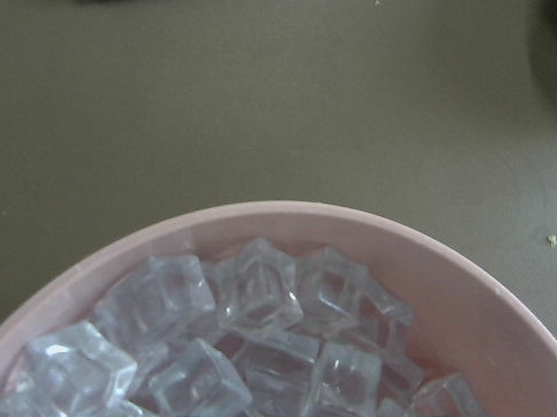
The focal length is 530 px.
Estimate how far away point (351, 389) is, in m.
0.179
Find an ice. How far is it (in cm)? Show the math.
Pixel: (342, 397)
Endpoints: (311, 381), (375, 398)
Span in pixels = sqrt((375 - 311)^2 + (398 - 381)^2) = 66 px
Actual span ≈ 2.3 cm
Depth = focal length * actual span / span in pixels = 530 * 2.3 / 66 = 18.5 cm
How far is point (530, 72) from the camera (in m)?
0.302
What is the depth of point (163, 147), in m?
0.253
